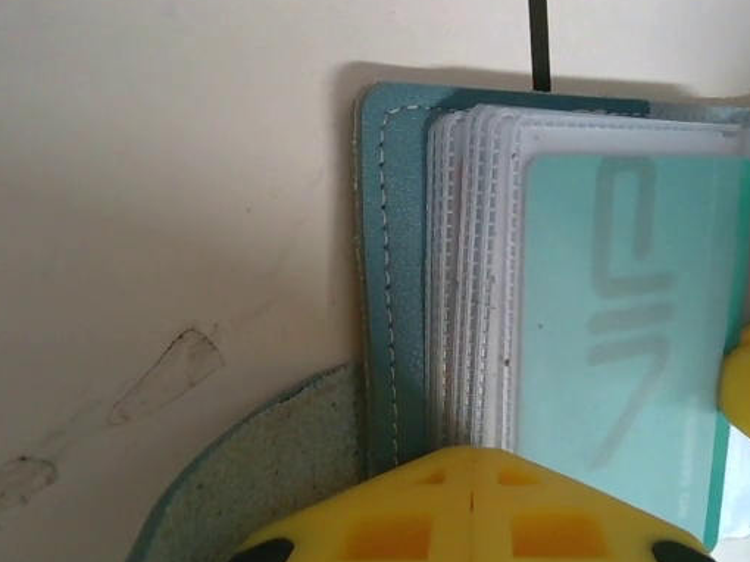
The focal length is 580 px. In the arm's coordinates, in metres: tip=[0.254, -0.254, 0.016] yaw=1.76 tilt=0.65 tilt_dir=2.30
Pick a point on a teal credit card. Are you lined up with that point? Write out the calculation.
Teal credit card: at (636, 334)
Going straight down, the gripper lands at: (444, 454)
Error right in the image ≈ 0.032 m
Error up in the image ≈ 0.020 m
Image right, in the arm's axes = (cos(yaw), sin(yaw)) = (cos(1.76), sin(1.76)) = (-0.188, 0.982)
Image up, in the arm's axes = (-sin(yaw), cos(yaw)) = (-0.982, -0.188)
Move = error right × image right + error up × image up = 0.032 × (-0.188, 0.982) + 0.020 × (-0.982, -0.188) = (-0.026, 0.028) m
New position = tip + move = (0.254, -0.254) + (-0.026, 0.028) = (0.228, -0.226) m
Length of the move = √((-0.026)² + 0.028²) = 0.038 m
Lined up (within 0.02 m)? 0.038 ≥ 0.02, so no
